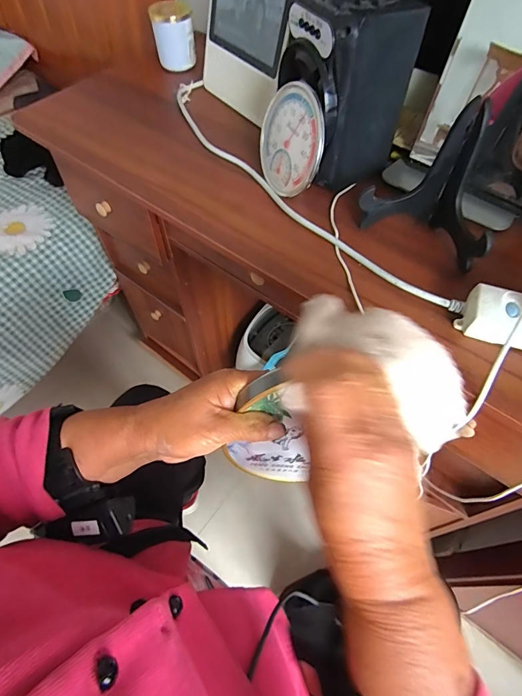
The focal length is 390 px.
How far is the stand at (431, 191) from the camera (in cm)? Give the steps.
Opposite edges: (467, 104), (466, 273)
Physical span ≈ 18.5 cm
Span in pixels = √((467 - 466)² + (273 - 104)²) = 169 px
Depth = focal length · physical span / span in pixels = 390 · 18.5 / 169 = 42.7 cm
